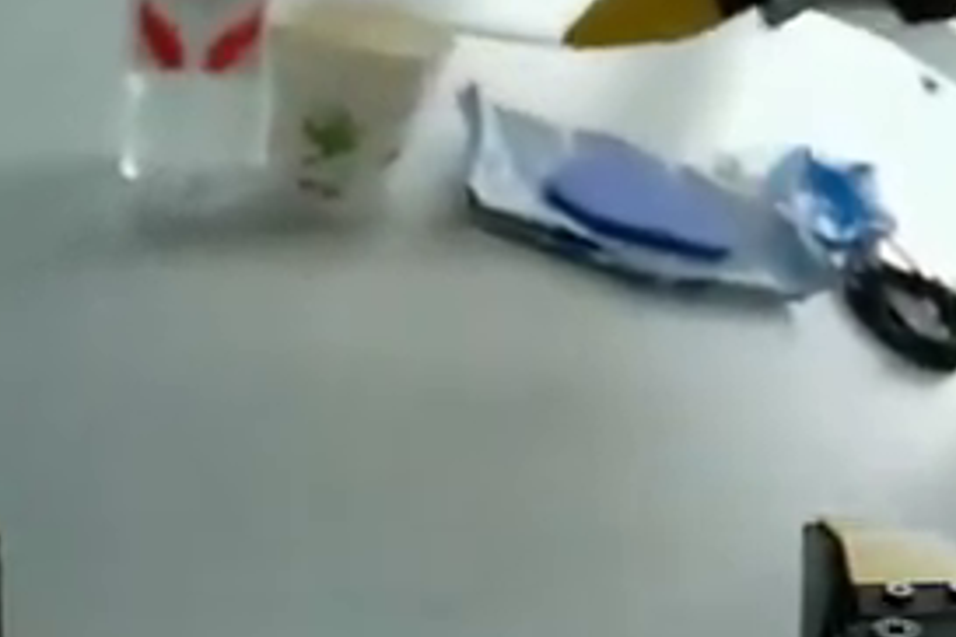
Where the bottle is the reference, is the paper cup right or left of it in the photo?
Right
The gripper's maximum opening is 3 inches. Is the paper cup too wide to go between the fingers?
No
